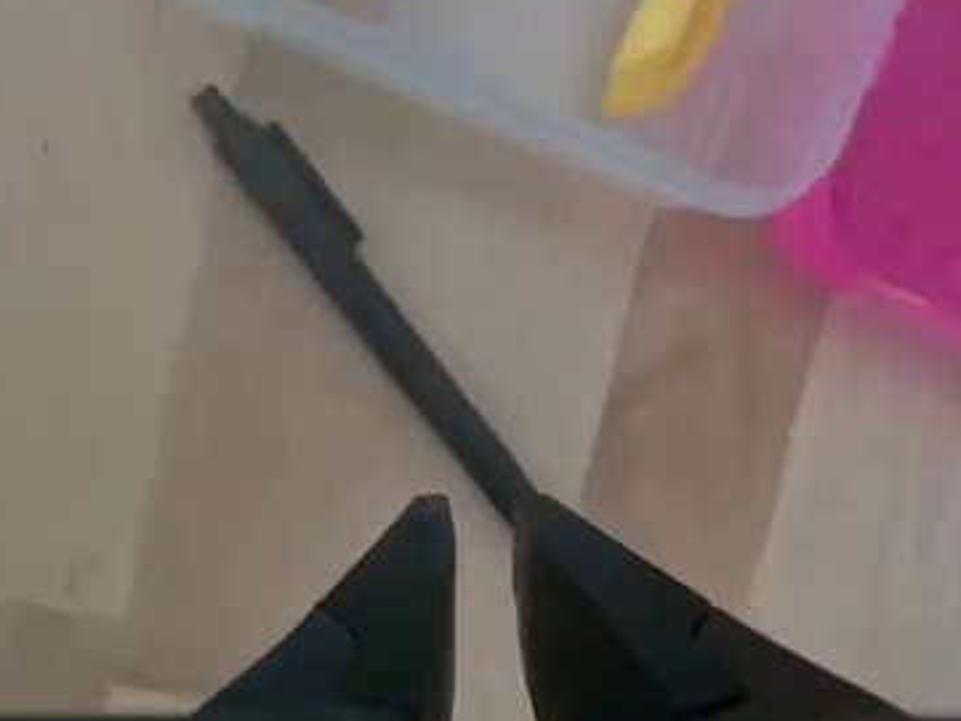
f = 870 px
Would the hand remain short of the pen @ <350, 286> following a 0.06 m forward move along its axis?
yes
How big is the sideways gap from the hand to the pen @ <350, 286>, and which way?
That's 1.9 cm to the left.
